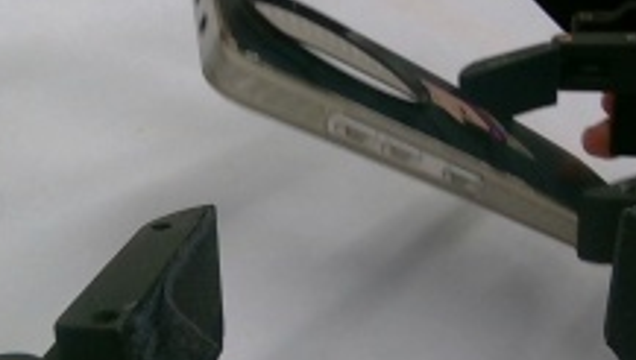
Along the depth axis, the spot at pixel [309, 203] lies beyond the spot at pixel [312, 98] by 128 millimeters.
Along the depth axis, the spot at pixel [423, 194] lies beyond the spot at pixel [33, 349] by 116 millimeters.
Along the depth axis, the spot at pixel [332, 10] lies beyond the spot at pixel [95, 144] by 116 millimeters.
